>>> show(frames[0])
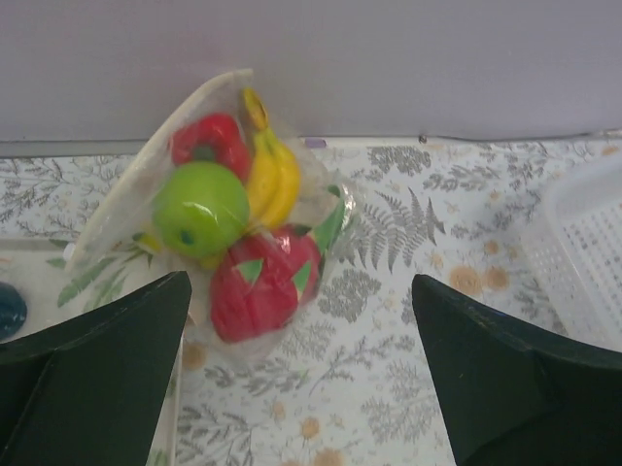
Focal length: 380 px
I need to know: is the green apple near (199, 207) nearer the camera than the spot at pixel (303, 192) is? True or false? True.
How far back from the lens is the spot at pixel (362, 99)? 17.0 inches.
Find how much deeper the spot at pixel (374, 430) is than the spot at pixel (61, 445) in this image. 12.6 inches.
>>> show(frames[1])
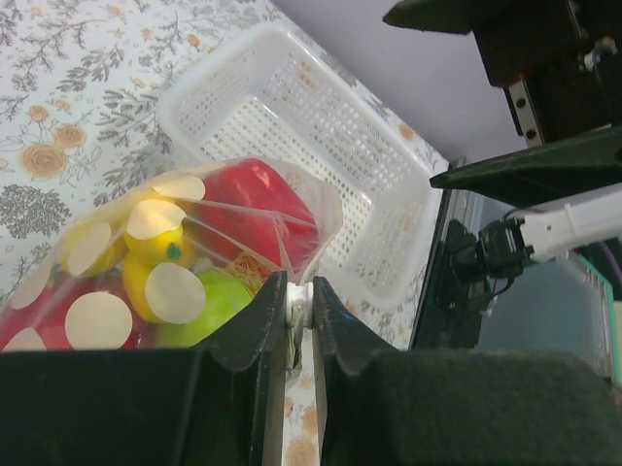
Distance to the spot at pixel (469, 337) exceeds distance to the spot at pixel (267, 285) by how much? 20.5 inches.
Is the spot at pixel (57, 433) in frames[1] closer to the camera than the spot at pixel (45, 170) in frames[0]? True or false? True.
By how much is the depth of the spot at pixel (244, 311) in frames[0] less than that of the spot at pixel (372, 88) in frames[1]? 18.1 inches.
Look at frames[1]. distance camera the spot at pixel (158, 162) 18.3 inches.
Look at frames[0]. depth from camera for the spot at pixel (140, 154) 13.9 inches.
